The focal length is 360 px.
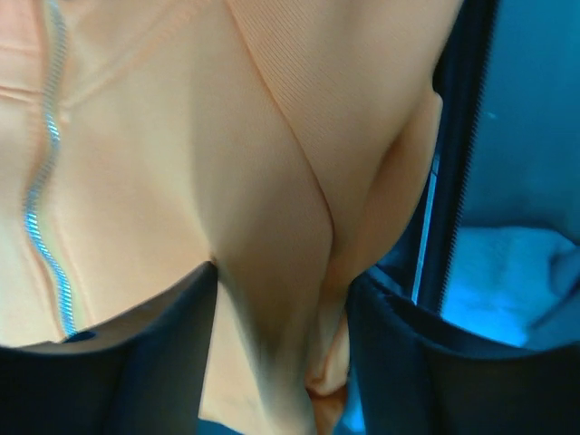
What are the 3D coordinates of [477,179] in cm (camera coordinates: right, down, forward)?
(12.9, -2.8, 24.2)

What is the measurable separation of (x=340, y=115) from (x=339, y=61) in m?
0.016

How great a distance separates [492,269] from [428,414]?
0.214 metres

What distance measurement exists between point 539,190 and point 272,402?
223 millimetres

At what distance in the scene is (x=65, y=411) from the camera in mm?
51

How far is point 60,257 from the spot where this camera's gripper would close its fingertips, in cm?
11.1

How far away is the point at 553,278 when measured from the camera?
0.230 m

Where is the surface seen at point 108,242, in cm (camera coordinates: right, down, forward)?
(-8.3, 1.0, 16.2)

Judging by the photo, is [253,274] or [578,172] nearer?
[253,274]

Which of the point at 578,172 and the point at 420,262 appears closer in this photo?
the point at 420,262

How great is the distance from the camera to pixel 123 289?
0.167 m

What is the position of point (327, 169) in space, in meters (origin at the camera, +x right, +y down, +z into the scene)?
(0.012, -0.016, 0.113)

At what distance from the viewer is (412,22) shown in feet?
0.345

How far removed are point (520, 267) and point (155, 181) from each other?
23.5cm

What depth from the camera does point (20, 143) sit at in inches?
6.39

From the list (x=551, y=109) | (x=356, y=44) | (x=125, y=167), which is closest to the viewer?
(x=356, y=44)

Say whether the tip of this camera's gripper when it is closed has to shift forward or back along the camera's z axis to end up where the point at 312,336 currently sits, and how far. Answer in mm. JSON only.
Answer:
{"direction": "back", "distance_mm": 25}

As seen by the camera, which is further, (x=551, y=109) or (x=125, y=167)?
(x=551, y=109)

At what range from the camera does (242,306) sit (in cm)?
12.9

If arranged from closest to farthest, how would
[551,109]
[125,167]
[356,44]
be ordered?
1. [356,44]
2. [125,167]
3. [551,109]

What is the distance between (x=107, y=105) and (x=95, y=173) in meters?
0.031

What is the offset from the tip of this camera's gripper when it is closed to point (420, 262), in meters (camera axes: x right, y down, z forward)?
(0.059, -0.002, 0.002)

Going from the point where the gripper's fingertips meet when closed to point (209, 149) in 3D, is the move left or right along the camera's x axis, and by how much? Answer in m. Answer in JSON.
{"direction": "left", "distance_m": 0.025}

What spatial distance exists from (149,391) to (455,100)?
0.441 feet

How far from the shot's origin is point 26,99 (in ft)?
0.518

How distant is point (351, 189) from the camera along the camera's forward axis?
11.5 centimetres

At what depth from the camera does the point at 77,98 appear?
0.150 meters
